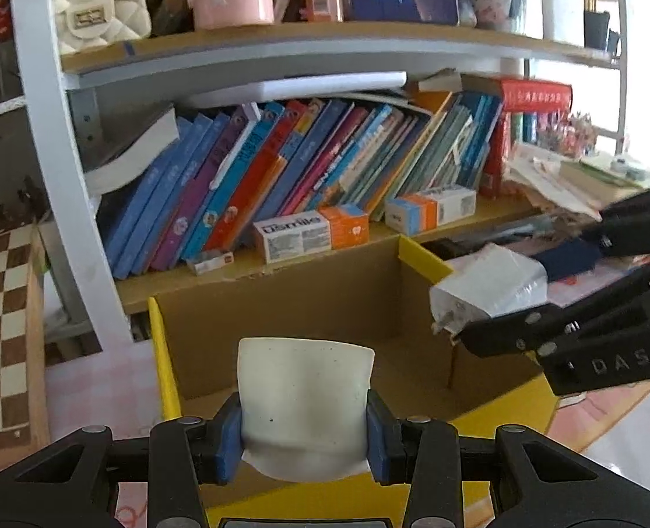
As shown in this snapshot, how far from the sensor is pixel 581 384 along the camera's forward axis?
0.408 ft

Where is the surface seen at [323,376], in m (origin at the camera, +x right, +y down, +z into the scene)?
(0.000, 0.035, 0.135)

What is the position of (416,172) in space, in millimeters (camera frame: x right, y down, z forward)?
(139, -140, 643)

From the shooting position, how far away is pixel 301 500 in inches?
7.00

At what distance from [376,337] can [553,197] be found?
1.094 ft

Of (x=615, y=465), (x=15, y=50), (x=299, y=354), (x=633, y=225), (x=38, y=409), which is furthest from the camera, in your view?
(x=15, y=50)

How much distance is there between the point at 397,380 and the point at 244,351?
0.935 feet

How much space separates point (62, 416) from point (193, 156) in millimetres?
339

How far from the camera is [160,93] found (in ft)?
2.022

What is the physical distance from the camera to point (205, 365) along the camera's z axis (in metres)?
0.373

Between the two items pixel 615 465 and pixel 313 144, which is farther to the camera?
pixel 313 144

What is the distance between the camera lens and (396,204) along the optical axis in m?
0.602

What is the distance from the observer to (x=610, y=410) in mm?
327

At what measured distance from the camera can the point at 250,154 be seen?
1.759 ft

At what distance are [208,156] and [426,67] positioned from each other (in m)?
0.475

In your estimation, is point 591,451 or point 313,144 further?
point 313,144

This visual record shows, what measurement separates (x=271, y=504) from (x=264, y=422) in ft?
0.248

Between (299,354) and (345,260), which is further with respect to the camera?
(345,260)

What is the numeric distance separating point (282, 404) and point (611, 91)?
902 millimetres

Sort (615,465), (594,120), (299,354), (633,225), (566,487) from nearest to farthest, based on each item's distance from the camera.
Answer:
(566,487) → (299,354) → (633,225) → (615,465) → (594,120)

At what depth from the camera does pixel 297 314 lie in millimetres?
389

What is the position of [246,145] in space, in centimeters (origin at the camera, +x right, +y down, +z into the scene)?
(-9.7, -15.0, 53.0)

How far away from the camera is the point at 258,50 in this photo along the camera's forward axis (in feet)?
1.708
